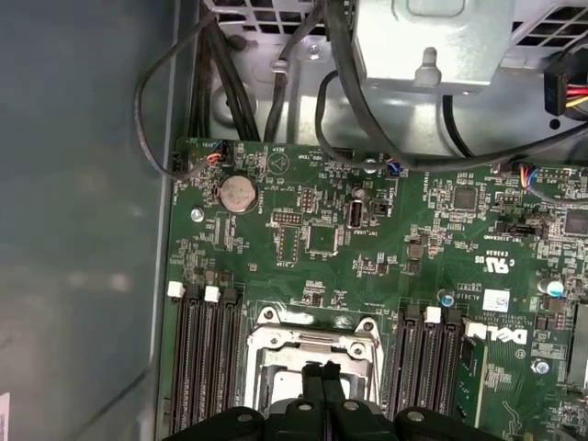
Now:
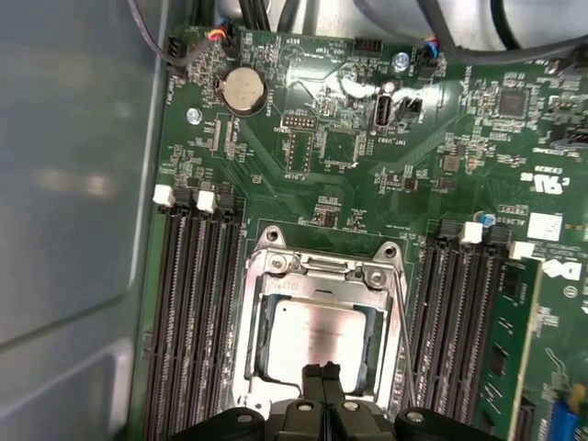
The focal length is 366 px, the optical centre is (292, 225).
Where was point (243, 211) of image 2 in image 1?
[243, 295]
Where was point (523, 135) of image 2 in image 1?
[474, 225]
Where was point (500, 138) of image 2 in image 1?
[456, 228]
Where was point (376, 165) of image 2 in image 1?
[353, 253]
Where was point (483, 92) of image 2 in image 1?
[440, 189]
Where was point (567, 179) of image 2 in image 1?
[512, 261]
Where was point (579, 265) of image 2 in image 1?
[525, 332]
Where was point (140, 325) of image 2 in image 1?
[159, 393]
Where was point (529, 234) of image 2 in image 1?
[484, 307]
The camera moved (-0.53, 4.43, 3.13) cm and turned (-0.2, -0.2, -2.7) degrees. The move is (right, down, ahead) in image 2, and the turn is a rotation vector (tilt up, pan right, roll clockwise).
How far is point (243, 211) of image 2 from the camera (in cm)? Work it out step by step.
In image 1: (243, 295)
Lens distortion: small
Without the rotation = (243, 295) rotated by (0.2, 0.2, 2.7) degrees = (241, 291)
Shift in y = 291 - 211 = 80 px
Pixels from centre = 291 - 225 = 66 px
Depth = (focal length × move down - pixels from centre × move ahead) / shift = (366 × 4.43 - 66 × 3.13) / 80 = (1621.38 - 206.58) / 80 = 1414.8 / 80 = 17.7 cm
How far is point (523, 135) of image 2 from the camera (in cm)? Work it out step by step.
In image 1: (474, 225)
Lens distortion: small
Without the rotation = (474, 225) rotated by (0.2, 0.2, 2.7) degrees = (475, 232)
Shift in y = 232 - 135 = 97 px
Pixels from centre = 232 - 225 = 7 px
Depth = (focal length × move down - pixels from centre × move ahead) / shift = (366 × 4.43 - 7 × 3.13) / 97 = (1621.38 - 21.91) / 97 = 1599.47 / 97 = 16.5 cm
